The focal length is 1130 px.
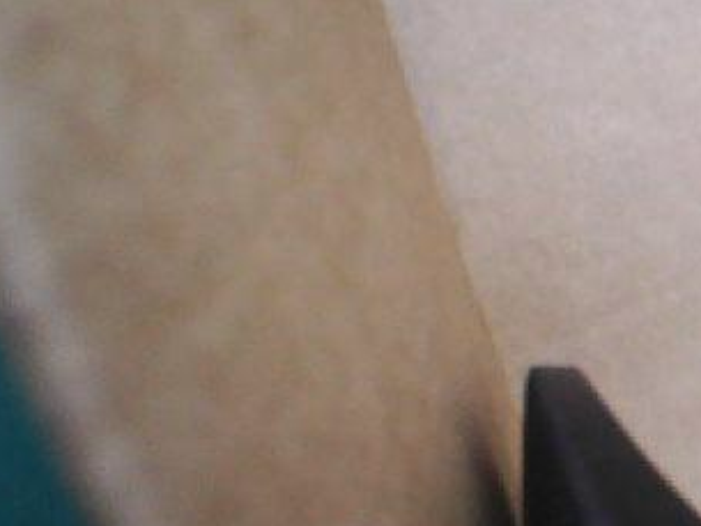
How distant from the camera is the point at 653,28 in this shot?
0.482ft

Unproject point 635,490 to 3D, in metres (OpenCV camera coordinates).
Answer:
(0.023, 0.018, 0.091)

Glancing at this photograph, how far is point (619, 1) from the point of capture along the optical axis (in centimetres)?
14.6

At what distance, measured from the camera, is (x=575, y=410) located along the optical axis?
0.106m

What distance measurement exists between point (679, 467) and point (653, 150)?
0.150 ft

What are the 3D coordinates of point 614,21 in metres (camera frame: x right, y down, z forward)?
(0.035, -0.032, 0.147)

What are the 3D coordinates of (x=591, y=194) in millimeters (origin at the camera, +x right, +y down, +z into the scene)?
(33, -9, 154)

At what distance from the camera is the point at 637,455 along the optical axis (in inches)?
3.84

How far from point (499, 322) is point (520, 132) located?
1.07 inches

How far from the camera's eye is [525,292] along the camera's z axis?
15.8 cm

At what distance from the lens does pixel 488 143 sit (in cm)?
15.4

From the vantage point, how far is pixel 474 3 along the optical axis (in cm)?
14.9

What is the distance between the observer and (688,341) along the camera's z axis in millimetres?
157

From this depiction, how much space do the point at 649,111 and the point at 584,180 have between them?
0.042 feet

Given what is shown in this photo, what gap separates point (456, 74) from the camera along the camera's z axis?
152 millimetres
